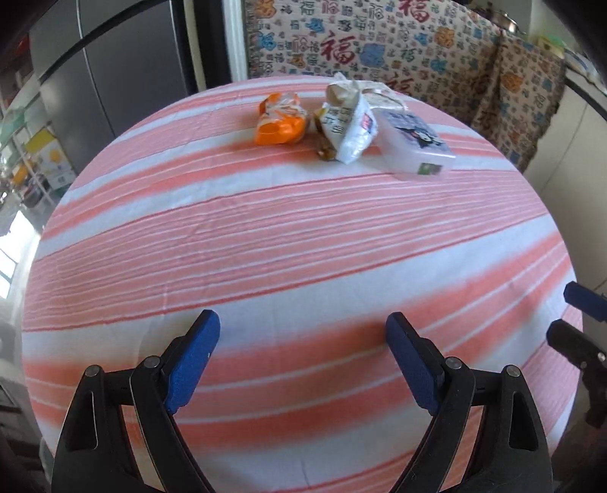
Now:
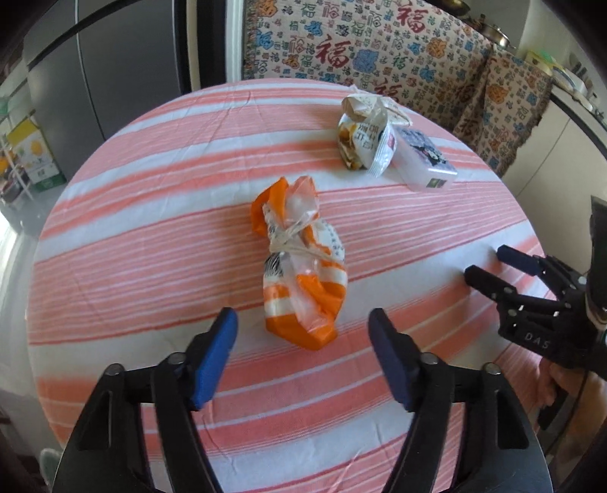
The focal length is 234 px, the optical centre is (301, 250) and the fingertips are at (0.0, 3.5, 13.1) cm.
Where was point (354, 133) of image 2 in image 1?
[322, 118]
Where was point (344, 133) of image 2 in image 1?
[316, 120]
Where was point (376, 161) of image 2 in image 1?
[347, 146]
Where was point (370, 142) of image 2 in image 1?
[340, 125]
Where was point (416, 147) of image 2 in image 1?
[404, 129]
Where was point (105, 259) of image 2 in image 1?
[80, 259]
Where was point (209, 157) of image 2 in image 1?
[181, 159]
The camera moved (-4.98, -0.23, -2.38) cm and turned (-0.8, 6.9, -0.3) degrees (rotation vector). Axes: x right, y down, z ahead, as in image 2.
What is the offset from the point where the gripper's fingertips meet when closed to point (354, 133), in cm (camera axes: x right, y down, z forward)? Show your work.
In image 1: (322, 118)
Lens distortion: too large to triangulate
Depth by eye: about 18.9 cm
Right of the camera: about 4.9 cm
Down from the camera: about -10.5 cm
From the fingertips = (right, down, depth) - fingertips = (4.9, -10.5, 18.9) - (0.0, 3.5, 13.1) = (4.9, -14.0, 5.8) cm
Would the fingertips close on that exact spot? no
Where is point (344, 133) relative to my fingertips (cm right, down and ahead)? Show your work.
In image 1: (316, 120)
Lens distortion: large, but it has little effect on this depth
Corrected for the turn = (316, 120) rotated by (0.8, -6.9, 0.3) degrees = (288, 116)
Disparity in x = 288 - 344 = -56 px
Pixels from centre = 288 - 301 = -13 px
Depth = (focal length * move right - pixels from centre * move ahead) / disparity = (234 * (-4.98) - (-13) * (-2.38)) / (-56) = (-1165.32 - 30.94) / (-56) = -1196.26 / (-56) = 21.4 cm
Right of the camera: about 4.4 cm
Down from the camera: about -11.8 cm
From the fingertips = (right, down, depth) - fingertips = (4.4, -11.8, 21.4) - (0.0, 3.5, 13.1) = (4.4, -15.3, 8.3) cm
Would the fingertips close on that exact spot? no
